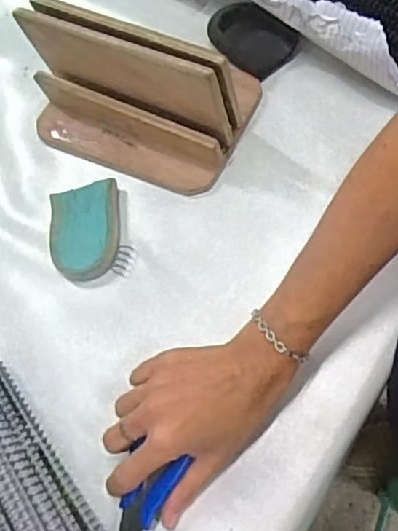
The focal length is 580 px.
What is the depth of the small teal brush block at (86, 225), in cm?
52.9
